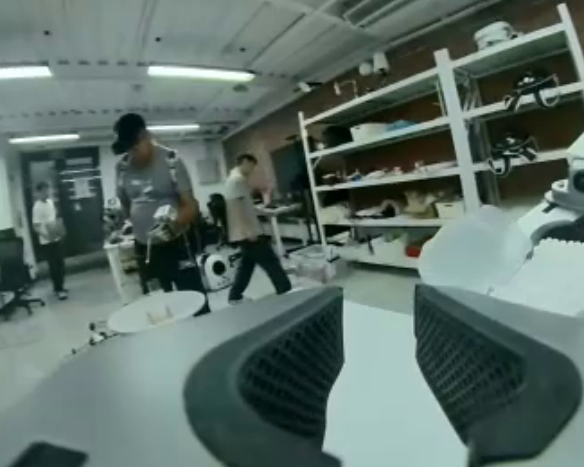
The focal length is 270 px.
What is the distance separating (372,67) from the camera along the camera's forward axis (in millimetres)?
2484

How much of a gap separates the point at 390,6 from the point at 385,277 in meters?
2.977

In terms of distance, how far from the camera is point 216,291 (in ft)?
13.053

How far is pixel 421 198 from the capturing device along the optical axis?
2557mm

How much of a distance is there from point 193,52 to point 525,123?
13.567 feet

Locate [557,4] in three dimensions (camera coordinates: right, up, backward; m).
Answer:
(2.386, 2.030, -1.123)

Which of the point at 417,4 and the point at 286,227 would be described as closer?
the point at 417,4

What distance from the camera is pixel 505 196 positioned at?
2231 mm

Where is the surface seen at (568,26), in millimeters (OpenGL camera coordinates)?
(1790, 1298, -835)

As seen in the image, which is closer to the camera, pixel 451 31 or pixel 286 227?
pixel 451 31

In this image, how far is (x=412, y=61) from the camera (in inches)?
103.85

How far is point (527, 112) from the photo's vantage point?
175.7cm

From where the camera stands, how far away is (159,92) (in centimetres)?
427.1

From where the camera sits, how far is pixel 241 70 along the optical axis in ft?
10.434

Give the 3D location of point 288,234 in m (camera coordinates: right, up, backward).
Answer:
(-0.080, -0.021, -6.017)

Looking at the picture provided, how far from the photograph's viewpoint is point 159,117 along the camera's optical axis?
510.0cm

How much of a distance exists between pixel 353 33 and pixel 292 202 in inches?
121.72

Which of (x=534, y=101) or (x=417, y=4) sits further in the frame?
(x=417, y=4)

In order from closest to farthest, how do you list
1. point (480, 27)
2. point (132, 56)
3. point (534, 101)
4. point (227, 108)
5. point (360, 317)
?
point (360, 317)
point (534, 101)
point (480, 27)
point (132, 56)
point (227, 108)

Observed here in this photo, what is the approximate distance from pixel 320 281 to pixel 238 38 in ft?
10.559

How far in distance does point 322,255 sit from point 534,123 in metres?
2.881

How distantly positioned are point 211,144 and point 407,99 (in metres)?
4.485

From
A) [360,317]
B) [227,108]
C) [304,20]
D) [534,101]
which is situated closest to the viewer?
[360,317]
